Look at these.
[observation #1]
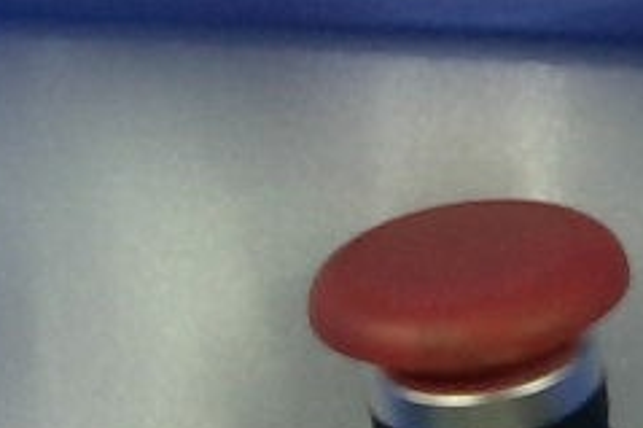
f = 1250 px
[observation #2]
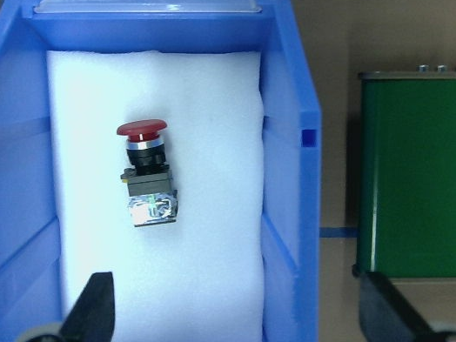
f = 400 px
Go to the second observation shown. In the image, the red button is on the left.
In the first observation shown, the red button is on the right.
